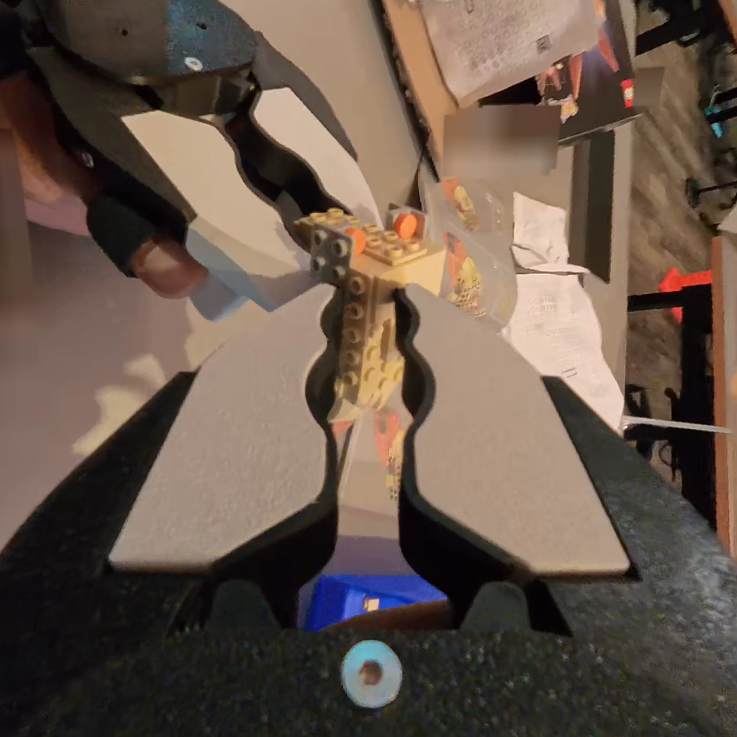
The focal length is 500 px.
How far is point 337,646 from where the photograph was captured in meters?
0.06

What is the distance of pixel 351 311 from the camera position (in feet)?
0.47

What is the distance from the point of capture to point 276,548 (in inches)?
2.73

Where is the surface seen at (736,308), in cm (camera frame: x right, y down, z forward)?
(123.9, -21.3, 167.8)

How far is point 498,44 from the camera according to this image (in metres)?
0.41

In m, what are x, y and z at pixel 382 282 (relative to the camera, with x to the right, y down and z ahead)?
(0.004, -0.025, 0.137)

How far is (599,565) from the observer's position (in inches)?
2.61

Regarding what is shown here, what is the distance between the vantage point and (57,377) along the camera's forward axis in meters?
0.26

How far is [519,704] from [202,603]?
1.49 inches

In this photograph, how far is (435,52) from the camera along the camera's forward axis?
17.58 inches

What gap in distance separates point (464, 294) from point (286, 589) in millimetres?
376

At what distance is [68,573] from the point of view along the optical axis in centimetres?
6.4

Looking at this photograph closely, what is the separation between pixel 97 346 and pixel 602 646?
10.70 inches

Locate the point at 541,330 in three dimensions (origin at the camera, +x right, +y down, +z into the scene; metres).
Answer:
(0.183, -0.044, 0.529)

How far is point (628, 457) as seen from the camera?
0.264ft
